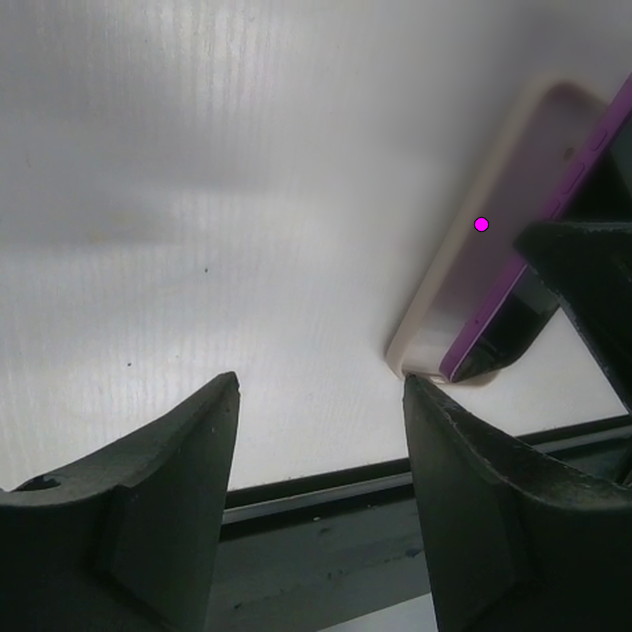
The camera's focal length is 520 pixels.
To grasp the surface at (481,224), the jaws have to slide right.
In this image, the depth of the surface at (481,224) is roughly 0.230 m.
